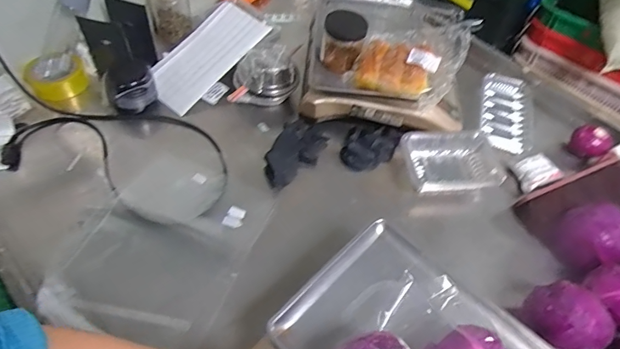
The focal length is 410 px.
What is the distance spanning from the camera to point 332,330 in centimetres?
53.8

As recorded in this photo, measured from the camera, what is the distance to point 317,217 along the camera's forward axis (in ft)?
2.495

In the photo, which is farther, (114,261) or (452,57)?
(452,57)

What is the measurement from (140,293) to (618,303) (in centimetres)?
71.9

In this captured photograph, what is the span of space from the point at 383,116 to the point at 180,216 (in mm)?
437

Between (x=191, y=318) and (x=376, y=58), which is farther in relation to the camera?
(x=376, y=58)

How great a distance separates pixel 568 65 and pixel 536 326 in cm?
140.7

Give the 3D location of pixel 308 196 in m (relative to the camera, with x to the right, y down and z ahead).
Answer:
(-0.003, 0.041, 0.779)

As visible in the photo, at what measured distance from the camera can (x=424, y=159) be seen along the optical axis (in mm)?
833

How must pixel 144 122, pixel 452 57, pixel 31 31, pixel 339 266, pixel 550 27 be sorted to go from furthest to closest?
pixel 550 27 > pixel 31 31 > pixel 144 122 > pixel 452 57 > pixel 339 266

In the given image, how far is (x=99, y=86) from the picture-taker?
33.81 inches

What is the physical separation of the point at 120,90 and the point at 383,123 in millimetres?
523

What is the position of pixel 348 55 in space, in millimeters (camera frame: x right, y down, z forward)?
(76, -235, 808)

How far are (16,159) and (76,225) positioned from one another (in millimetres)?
196

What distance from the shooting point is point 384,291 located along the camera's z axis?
567 millimetres

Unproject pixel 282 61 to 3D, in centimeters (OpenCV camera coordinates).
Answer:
(-5.7, -23.7, 85.8)

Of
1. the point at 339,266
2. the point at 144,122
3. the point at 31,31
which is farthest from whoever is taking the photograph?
the point at 31,31

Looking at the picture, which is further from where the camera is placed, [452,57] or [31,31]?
[31,31]

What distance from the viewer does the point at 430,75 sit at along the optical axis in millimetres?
762

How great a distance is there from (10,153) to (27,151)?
0.037 m

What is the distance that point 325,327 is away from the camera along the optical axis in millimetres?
539

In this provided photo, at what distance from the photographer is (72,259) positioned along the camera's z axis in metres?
0.650

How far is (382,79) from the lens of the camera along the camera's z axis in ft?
2.551
